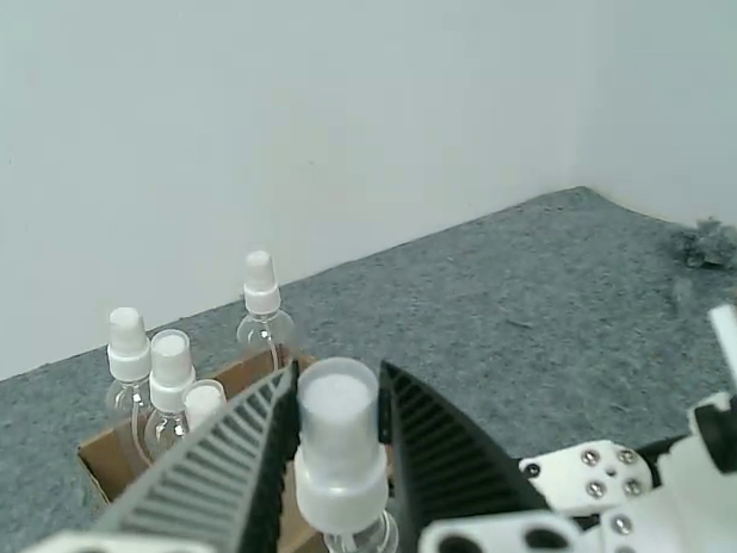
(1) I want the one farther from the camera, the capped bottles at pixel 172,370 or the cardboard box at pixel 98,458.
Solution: The cardboard box.
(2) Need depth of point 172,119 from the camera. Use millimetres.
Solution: 461 mm.
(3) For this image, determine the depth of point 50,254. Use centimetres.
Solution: 45.4 cm.
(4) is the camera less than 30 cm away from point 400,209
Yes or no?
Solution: No.
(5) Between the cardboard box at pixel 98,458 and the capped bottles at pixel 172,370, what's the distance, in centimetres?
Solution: 14.9 cm.
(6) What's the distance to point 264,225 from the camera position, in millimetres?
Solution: 557 mm.
